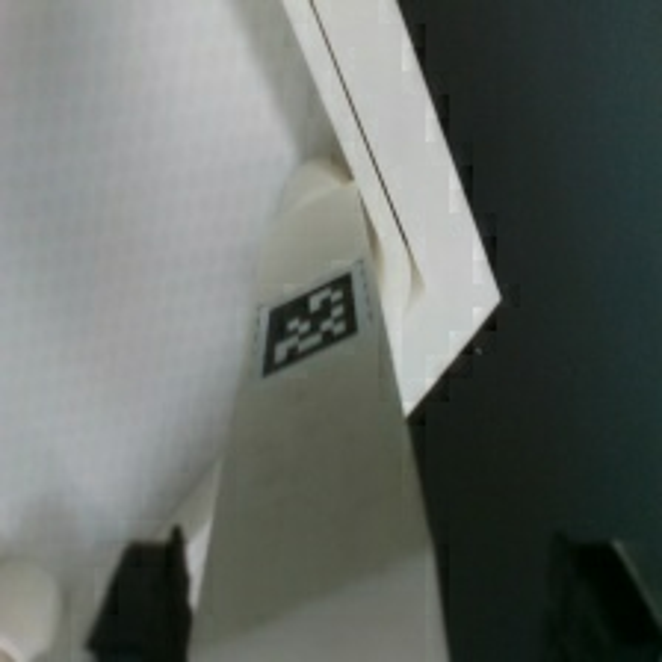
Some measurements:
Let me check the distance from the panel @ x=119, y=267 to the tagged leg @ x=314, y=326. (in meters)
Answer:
0.111 meters
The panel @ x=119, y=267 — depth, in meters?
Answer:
0.180 meters
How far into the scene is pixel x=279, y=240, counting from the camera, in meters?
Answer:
0.145 meters
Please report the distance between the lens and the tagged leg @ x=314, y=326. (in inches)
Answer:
4.0 inches
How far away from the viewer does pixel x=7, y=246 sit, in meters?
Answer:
0.174 meters
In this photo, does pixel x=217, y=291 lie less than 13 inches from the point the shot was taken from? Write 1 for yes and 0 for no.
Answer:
1
